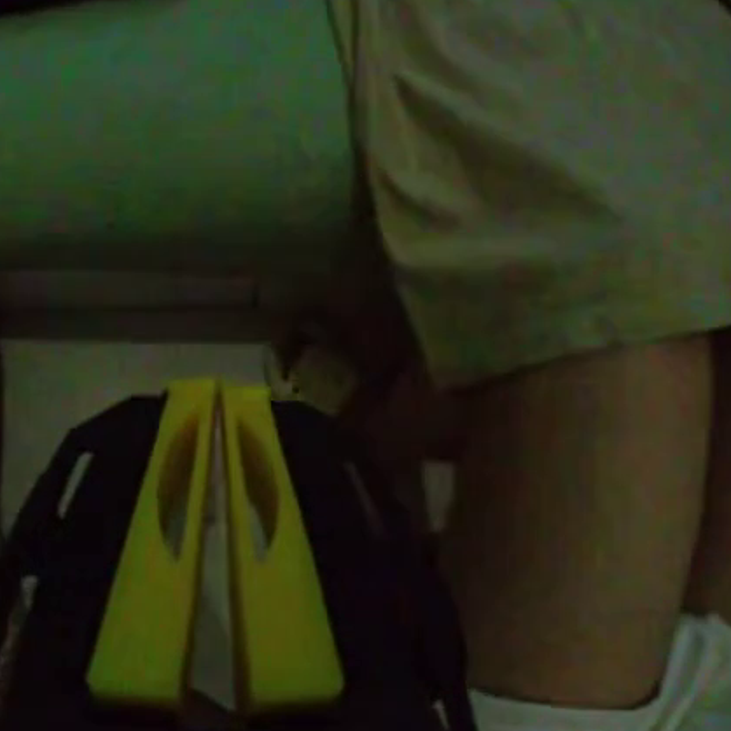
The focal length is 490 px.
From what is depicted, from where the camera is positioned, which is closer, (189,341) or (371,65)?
(371,65)

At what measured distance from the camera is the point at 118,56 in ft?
1.029

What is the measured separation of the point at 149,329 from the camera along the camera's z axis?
83.2cm

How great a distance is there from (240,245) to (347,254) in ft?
0.306

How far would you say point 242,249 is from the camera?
410 millimetres

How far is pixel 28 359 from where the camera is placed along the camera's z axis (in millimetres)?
757

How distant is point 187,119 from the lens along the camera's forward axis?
1.085 ft

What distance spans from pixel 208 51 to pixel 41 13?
163mm

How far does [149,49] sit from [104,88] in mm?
48

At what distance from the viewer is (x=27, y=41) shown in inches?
11.61

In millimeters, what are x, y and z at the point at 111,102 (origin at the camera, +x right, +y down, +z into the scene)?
(-179, -208, 313)

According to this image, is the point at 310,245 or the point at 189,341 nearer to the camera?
the point at 310,245

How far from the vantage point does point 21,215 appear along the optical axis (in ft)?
1.055

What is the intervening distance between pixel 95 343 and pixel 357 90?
68.2 centimetres

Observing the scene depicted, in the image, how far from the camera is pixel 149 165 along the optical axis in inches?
13.11

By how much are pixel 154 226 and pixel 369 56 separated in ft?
0.710

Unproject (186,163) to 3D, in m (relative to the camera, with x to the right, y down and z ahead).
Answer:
(-0.127, -0.156, 0.340)

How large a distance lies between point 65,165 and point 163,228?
0.310ft

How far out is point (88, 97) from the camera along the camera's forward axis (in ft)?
1.011

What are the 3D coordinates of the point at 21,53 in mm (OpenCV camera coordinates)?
(-257, -270, 293)
